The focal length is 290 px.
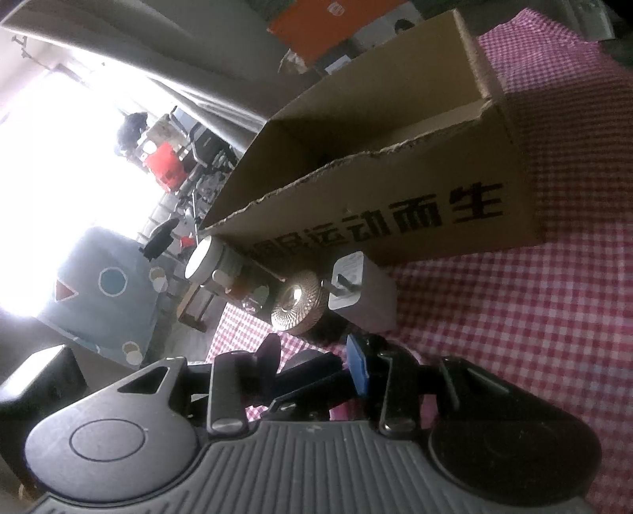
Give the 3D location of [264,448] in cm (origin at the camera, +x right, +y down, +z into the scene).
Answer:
(-1.0, 3.5, 5.0)

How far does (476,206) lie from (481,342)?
7.9cm

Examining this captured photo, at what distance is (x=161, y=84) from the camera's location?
1.00 metres

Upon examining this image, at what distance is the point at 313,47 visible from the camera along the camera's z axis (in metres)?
0.76

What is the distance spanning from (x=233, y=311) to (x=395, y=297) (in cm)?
24.9

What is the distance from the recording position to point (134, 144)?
166.9 centimetres

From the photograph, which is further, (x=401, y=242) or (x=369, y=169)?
(x=401, y=242)

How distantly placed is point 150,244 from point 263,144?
1.44 meters

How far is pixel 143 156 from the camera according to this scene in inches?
72.93

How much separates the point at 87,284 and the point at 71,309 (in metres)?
0.21

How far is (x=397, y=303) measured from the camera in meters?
0.21

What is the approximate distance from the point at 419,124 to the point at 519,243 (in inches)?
8.61

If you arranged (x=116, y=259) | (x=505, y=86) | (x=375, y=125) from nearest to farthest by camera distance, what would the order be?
1. (x=505, y=86)
2. (x=375, y=125)
3. (x=116, y=259)

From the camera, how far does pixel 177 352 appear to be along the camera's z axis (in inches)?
67.01

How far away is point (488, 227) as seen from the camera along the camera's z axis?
0.15m

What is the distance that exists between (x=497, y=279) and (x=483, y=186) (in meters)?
0.07

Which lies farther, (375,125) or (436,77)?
(375,125)

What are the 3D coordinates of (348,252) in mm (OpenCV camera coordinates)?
(27, -14, 237)

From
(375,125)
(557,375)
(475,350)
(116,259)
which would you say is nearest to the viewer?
(557,375)

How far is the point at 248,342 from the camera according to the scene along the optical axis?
1.077 feet

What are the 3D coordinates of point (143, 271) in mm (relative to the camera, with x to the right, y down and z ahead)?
(-1220, 12, 1858)

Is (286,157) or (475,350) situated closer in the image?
(475,350)

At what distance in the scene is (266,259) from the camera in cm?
29.3
